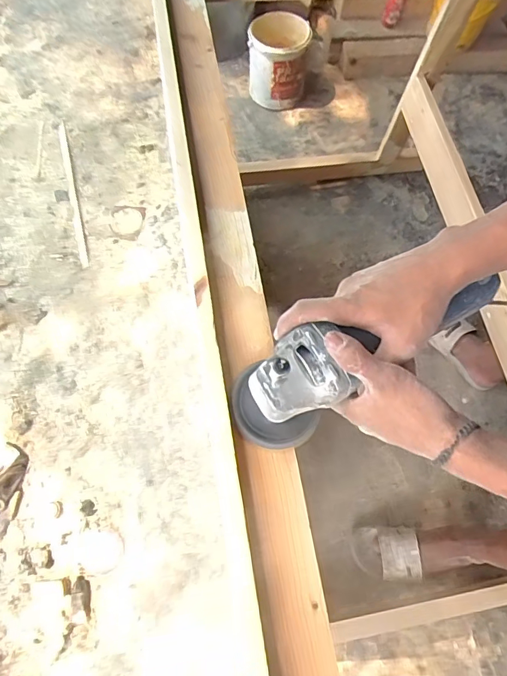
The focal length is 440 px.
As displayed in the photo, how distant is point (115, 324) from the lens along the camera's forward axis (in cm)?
114.9

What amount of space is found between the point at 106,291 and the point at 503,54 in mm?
1583

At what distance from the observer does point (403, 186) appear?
4.331 ft

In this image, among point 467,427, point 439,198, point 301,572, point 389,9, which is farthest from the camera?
point 389,9

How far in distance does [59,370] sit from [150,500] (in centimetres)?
42.0

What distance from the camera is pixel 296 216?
4.125 ft

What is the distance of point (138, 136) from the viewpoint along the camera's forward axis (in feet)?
4.669

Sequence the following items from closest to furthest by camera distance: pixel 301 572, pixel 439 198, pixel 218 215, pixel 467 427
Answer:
pixel 467 427, pixel 301 572, pixel 218 215, pixel 439 198

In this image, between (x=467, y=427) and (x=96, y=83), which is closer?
(x=467, y=427)

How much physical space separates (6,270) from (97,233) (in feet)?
0.925

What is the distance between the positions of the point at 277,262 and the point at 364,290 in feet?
2.749

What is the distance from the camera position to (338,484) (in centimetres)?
100.1

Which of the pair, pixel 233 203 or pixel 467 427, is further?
pixel 233 203

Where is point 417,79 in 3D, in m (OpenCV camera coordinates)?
(0.386, -0.606, 1.027)

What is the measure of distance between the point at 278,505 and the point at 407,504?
67.3 cm

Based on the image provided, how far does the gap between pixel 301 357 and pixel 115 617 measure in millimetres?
880

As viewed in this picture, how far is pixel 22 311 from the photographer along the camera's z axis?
1208 millimetres

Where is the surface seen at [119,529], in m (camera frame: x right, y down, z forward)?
(-0.306, 0.435, 0.996)

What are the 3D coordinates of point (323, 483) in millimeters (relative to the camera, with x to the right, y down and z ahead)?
(160, 332, 999)

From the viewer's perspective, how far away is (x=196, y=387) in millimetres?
1075

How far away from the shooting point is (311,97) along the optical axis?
1.429m

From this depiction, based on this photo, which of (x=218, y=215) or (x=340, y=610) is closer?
(x=218, y=215)

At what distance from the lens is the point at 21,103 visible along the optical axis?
1.505 meters
